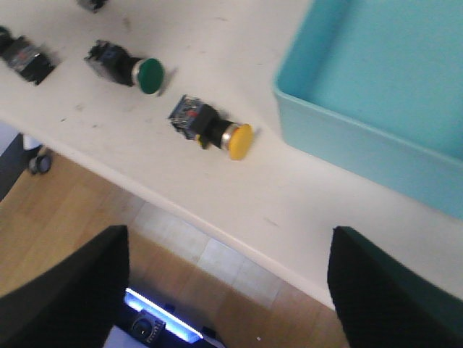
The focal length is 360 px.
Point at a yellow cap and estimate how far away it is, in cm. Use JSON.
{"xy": [240, 143], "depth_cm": 33.9}
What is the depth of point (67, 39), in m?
0.43
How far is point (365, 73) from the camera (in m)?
0.38
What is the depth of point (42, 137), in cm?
39.1
